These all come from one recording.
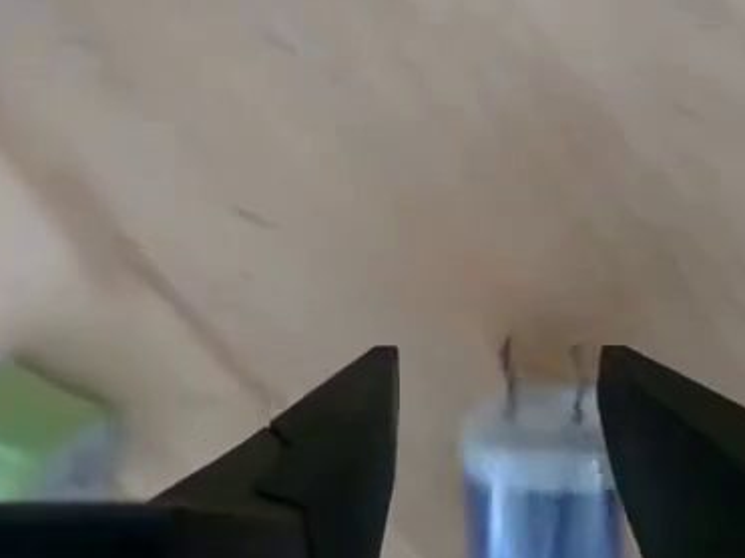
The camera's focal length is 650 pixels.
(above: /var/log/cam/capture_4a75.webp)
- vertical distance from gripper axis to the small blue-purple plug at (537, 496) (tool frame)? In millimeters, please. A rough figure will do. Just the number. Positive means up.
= -24
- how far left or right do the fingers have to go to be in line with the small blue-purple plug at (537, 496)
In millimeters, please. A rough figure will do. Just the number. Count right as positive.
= +7
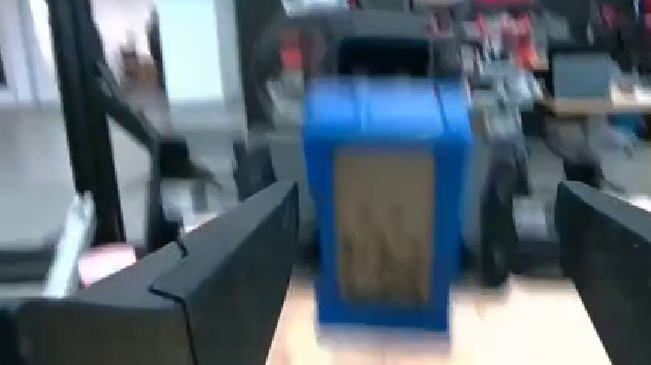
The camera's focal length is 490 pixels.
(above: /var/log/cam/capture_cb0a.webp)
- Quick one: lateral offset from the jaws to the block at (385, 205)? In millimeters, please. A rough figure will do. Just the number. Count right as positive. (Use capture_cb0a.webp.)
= -9
